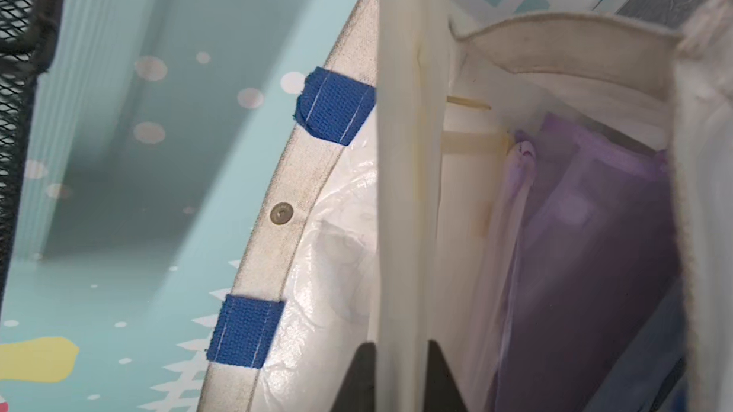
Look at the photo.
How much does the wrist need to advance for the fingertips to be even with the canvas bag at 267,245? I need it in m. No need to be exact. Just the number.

0.13

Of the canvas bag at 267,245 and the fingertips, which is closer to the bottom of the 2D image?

the fingertips

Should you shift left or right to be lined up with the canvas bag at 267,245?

left

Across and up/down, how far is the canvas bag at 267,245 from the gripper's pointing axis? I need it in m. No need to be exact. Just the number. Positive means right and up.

-0.08, -0.07

